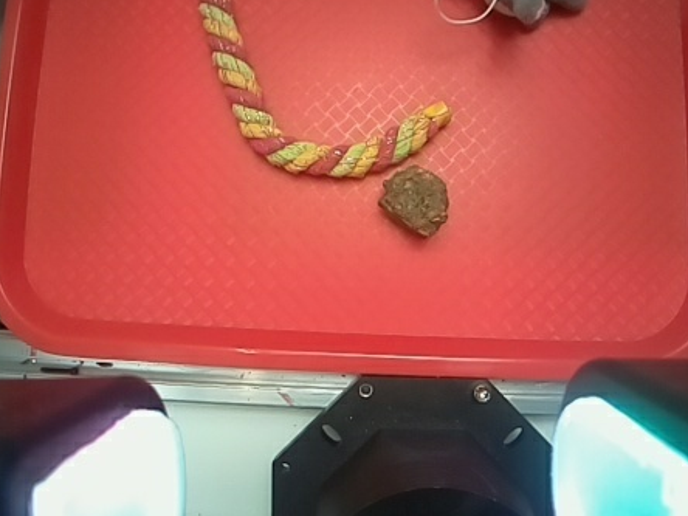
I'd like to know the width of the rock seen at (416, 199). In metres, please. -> Approximately 0.036 m.
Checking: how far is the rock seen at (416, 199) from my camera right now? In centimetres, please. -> Approximately 26.1 cm.
